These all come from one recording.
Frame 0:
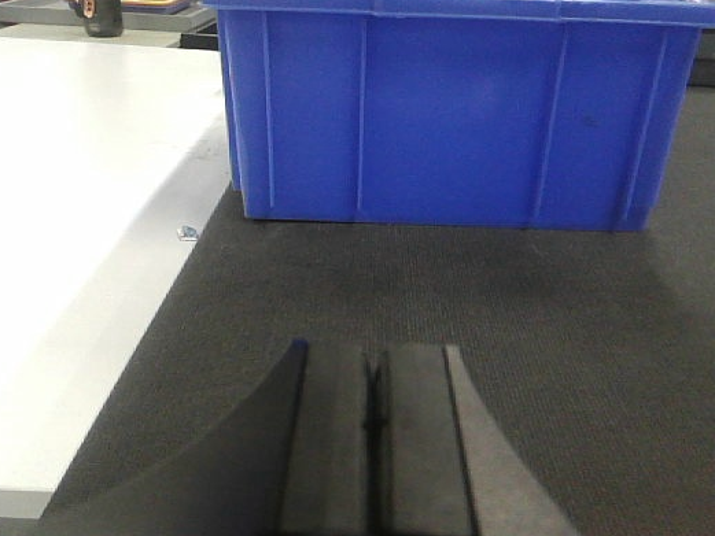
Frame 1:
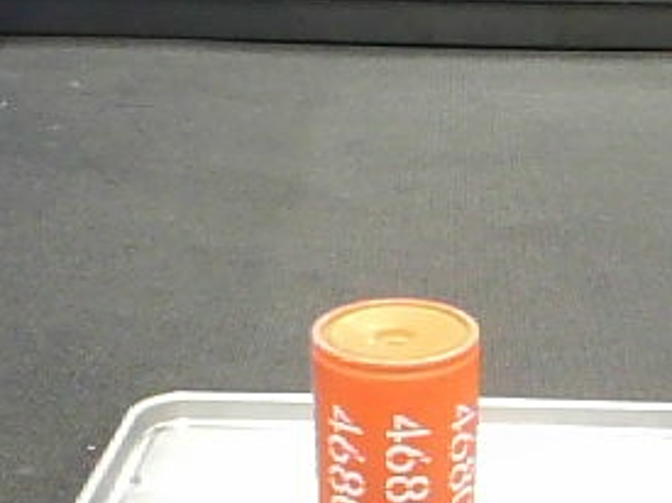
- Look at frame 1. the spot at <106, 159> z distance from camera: 29 in
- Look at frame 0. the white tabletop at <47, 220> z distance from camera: 22 in
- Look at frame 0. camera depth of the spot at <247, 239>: 19 in
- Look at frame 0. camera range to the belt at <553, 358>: 15 in
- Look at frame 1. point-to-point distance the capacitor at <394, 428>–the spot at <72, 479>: 7 in
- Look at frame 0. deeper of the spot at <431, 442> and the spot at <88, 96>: The spot at <88, 96>
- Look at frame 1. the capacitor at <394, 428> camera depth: 11 in
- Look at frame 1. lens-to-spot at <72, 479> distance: 16 in
